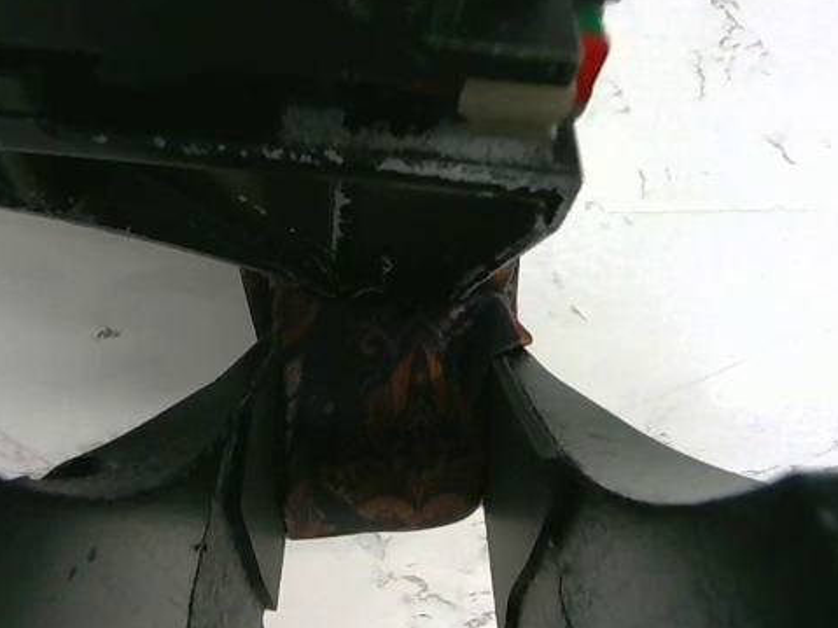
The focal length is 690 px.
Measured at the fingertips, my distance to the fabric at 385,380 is 0.035 meters.
